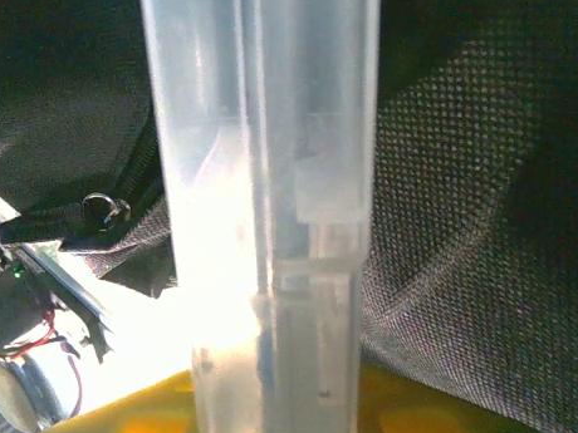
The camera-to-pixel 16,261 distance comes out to 46.9 cm.
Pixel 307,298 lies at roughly 6.4 cm from the camera.
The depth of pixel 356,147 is 6.0 cm.
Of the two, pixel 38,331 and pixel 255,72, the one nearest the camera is pixel 255,72.
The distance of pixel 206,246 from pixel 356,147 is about 2.2 cm.
